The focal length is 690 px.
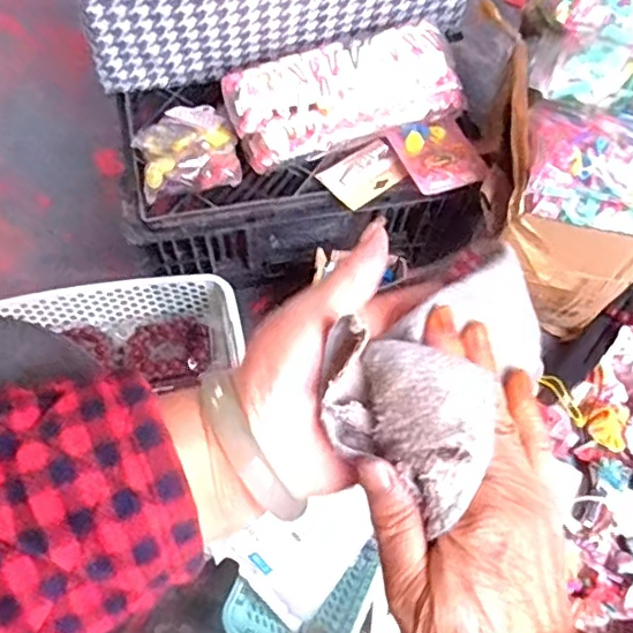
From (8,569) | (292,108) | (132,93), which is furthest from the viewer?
(132,93)

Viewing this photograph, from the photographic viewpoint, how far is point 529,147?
2.005 feet

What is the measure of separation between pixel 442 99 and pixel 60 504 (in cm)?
58.0

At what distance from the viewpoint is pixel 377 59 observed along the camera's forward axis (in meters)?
0.674

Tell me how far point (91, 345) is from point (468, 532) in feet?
2.101

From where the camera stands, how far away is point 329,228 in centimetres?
76.0

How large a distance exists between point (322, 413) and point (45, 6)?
102.9 centimetres

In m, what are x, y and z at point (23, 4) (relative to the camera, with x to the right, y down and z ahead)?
(-0.454, -0.484, 1.060)

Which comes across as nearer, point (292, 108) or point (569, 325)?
point (292, 108)

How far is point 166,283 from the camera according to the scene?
778 millimetres

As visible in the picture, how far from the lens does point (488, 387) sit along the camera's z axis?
0.970ft

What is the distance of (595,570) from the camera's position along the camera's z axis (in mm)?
732

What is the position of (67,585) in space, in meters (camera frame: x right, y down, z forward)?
(-0.093, 0.100, 0.258)

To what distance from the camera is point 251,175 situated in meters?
0.713

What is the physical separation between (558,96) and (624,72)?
5.7 cm

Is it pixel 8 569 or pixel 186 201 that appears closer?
pixel 8 569

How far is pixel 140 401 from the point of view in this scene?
27.7 cm

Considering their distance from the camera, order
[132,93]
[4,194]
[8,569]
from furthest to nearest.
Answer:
[4,194] → [132,93] → [8,569]

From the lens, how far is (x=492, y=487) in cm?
27.6

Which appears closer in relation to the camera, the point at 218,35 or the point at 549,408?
the point at 218,35

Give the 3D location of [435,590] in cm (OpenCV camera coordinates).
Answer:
(4.5, 10.5, 26.2)

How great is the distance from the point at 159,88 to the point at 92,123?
25.0cm

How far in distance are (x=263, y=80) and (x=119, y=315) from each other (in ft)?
1.058
